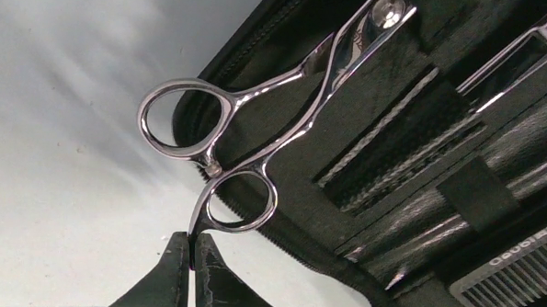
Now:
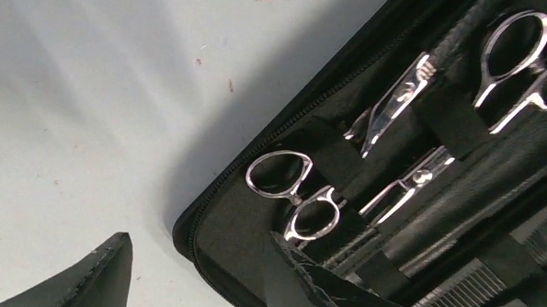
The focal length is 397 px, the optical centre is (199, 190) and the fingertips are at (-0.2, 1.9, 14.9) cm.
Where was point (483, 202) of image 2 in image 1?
out of view
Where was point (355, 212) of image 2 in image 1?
[451, 89]
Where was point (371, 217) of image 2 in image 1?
[477, 95]
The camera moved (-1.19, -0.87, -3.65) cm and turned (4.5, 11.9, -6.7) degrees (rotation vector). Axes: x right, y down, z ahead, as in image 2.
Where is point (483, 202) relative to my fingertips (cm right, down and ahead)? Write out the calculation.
Match in image 1: out of view, so can't triangulate
Depth by eye ≈ 19.2 cm
Right of the camera ≈ 13.9 cm
Down from the camera ≈ 0.6 cm
Offset = (right, down, depth) − fingertips = (13.9, 0.6, 19.2) − (-0.2, 1.9, 14.9) = (14.1, -1.3, 4.3) cm
Would the fingertips close on that exact spot? no
